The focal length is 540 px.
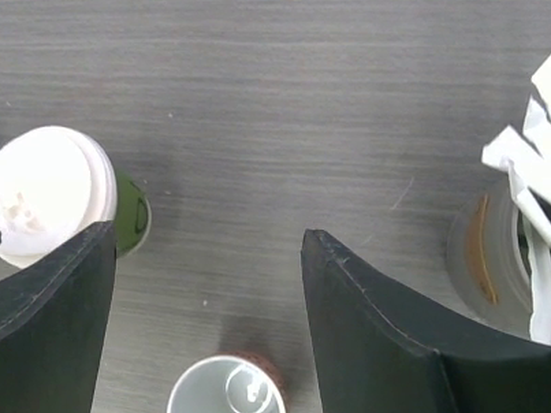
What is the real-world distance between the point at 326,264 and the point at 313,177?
0.291 meters

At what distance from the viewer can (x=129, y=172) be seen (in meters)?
0.427

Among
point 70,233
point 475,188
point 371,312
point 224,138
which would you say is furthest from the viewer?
point 224,138

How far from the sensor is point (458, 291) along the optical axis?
0.376 m

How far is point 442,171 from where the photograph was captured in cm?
39.9

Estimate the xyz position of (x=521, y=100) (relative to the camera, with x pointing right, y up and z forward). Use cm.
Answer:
(17.6, 7.7, 40.0)

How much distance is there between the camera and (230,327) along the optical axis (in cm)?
40.0

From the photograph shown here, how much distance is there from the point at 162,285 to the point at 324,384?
305mm

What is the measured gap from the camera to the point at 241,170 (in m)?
0.416

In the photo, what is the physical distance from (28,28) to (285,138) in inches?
10.28

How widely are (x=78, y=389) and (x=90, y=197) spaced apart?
0.681 feet

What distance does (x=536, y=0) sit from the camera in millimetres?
409

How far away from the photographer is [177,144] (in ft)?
1.396

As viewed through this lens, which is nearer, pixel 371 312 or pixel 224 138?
pixel 371 312

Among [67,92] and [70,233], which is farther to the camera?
[67,92]

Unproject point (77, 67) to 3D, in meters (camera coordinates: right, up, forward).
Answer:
(-0.173, 0.121, 0.447)

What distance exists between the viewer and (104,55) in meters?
0.445

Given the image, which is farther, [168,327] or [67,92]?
[67,92]

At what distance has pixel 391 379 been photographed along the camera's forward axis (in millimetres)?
79

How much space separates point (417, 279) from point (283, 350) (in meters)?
0.107

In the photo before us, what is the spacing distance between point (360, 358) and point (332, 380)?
0.023 meters

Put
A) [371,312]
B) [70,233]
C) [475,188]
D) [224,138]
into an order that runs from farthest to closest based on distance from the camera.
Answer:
1. [224,138]
2. [475,188]
3. [70,233]
4. [371,312]

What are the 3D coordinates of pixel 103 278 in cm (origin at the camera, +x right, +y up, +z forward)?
(-4.3, -1.8, 13.2)
